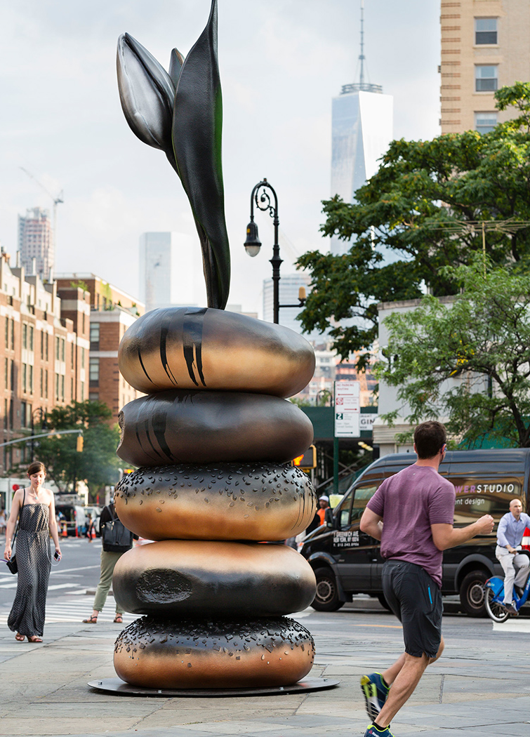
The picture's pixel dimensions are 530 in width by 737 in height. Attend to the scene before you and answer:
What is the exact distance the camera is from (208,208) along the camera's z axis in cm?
940

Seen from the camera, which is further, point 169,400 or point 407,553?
point 169,400

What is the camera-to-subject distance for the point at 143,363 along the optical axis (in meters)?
8.94

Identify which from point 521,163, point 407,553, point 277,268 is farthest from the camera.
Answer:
point 521,163

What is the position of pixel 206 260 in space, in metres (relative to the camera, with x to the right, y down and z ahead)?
(-0.51, -0.94, 9.55)

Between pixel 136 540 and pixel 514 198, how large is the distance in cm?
2137

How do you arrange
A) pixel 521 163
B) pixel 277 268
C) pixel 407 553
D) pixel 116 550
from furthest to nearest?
pixel 521 163
pixel 277 268
pixel 116 550
pixel 407 553

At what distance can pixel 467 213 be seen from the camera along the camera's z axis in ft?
125

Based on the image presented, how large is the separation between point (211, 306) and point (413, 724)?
4.04 meters

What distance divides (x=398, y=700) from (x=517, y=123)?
112ft

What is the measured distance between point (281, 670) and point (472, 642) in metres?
6.21

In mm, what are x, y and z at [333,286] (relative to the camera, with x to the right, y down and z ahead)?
(2411, -2891, 38733)

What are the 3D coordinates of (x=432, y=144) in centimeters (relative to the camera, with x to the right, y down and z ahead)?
(579, -774, 3810)

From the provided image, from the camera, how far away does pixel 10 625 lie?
13058 millimetres

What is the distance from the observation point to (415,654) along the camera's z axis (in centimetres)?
637

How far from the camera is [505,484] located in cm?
2009

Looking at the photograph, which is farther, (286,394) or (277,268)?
(277,268)

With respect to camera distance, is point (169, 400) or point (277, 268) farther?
point (277, 268)

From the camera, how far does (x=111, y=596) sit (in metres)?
23.0

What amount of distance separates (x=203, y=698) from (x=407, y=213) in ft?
98.6

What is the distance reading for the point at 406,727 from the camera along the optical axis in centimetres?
702

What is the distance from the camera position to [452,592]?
20.3m

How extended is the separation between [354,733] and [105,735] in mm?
1519
